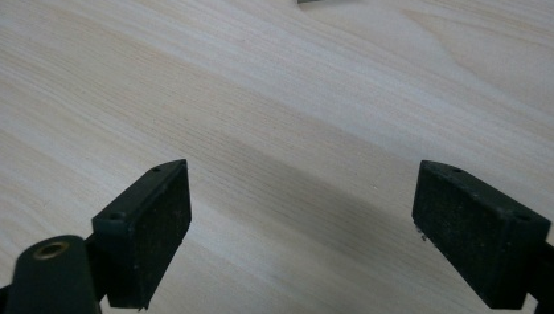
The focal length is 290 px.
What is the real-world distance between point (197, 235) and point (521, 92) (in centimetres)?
16.6

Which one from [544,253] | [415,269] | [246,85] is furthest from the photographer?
[246,85]

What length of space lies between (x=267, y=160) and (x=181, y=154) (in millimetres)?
45

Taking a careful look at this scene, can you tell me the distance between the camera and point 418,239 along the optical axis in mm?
128

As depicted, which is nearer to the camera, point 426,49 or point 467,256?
point 467,256

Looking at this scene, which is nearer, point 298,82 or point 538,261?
point 538,261

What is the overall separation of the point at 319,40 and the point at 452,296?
0.439 ft

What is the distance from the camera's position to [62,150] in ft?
0.52

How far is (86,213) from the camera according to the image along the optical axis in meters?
0.15

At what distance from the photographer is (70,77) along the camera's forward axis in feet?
0.54

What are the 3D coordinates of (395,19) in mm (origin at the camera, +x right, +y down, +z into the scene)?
(60, -69, 144)

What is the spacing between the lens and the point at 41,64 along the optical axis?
169mm

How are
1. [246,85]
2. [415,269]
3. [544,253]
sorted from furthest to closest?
[246,85] > [415,269] > [544,253]

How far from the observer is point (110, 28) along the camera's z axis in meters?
0.17

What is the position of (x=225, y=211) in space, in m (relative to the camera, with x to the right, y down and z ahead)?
(-0.025, 0.027, 0.141)

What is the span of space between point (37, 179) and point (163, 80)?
0.09m

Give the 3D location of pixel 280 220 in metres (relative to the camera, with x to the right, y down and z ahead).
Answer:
(0.002, 0.030, 0.137)

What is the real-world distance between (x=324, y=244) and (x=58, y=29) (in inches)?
7.73

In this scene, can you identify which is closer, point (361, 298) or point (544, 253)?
point (544, 253)

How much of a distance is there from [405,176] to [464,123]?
3.7 centimetres

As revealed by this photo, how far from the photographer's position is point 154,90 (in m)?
0.16

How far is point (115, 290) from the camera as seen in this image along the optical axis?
0.07m

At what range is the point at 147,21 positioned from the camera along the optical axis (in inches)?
6.44
